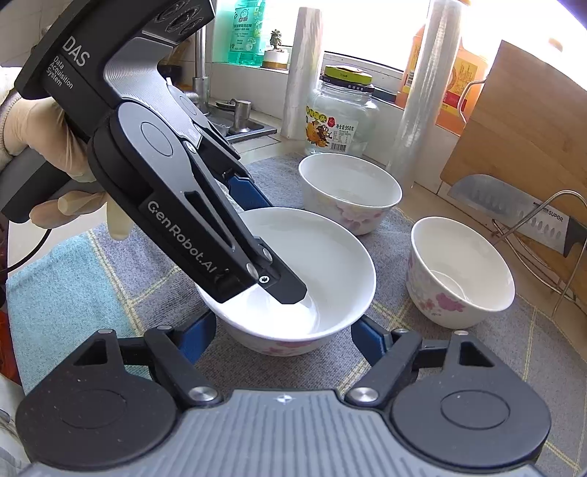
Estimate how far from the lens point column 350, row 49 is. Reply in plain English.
From the lens, point column 350, row 49 is about 502 millimeters away.
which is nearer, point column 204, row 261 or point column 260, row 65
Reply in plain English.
Comparing how far point column 204, row 261 and point column 260, row 65 are from the camera, the nearer is point column 204, row 261.
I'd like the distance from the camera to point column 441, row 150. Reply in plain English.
Point column 441, row 150 has a depth from the camera of 358 millimeters.
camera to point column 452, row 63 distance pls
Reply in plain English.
Relative to the camera, point column 452, row 63 sits at a depth of 232 millimeters.
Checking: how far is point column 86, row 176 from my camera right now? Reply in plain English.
The z-distance from the camera to point column 86, row 176 is 98 millimeters.
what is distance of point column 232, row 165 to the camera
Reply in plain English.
Seen from the camera, point column 232, row 165 lies at a depth of 187 millimeters.
